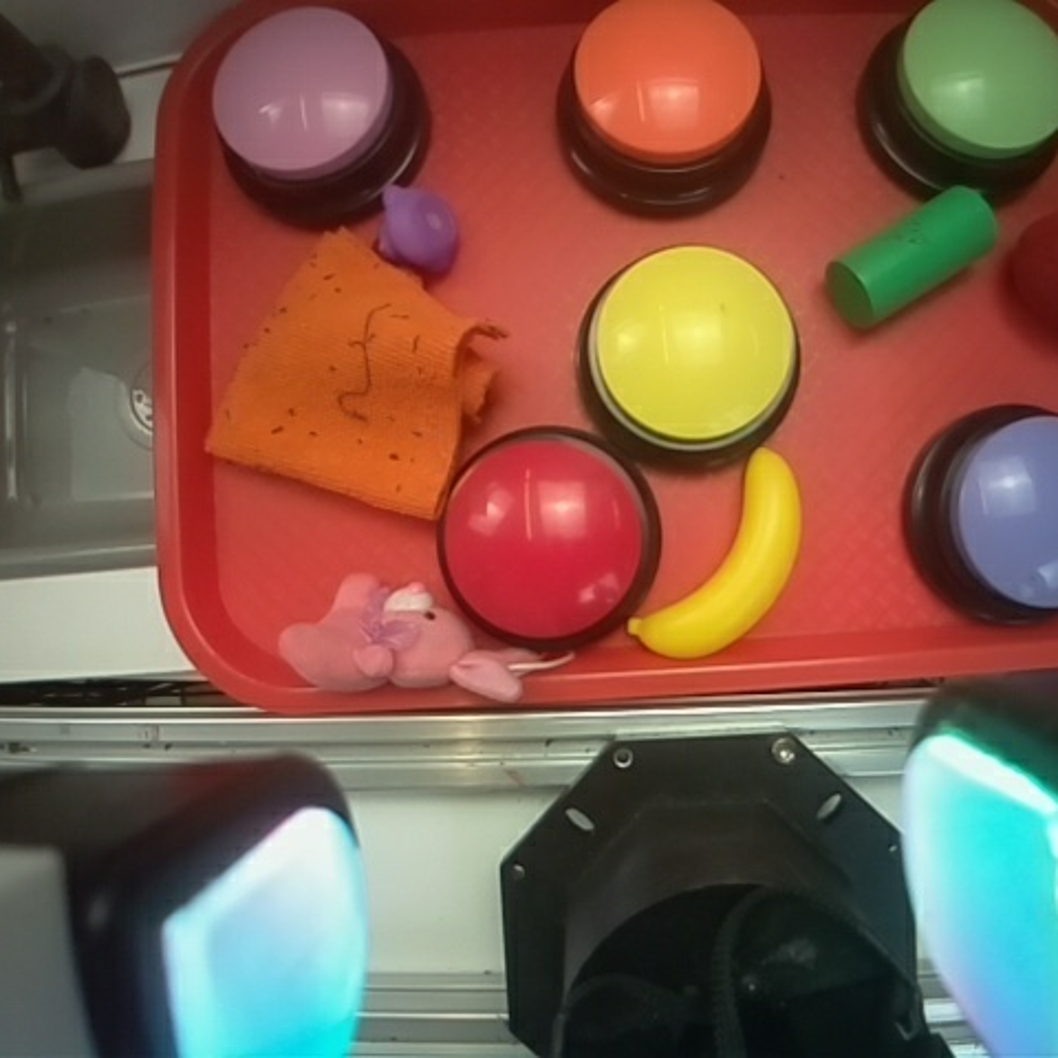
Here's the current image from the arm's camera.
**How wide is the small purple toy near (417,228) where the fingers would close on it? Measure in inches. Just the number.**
1.2

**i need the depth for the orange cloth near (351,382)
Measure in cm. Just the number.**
26.8

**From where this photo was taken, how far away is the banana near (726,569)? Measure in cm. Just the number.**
28.2

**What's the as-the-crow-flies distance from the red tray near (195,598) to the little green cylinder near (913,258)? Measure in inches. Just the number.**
12.2

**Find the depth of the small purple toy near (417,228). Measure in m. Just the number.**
0.282

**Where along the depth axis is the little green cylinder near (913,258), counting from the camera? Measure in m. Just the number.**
0.274

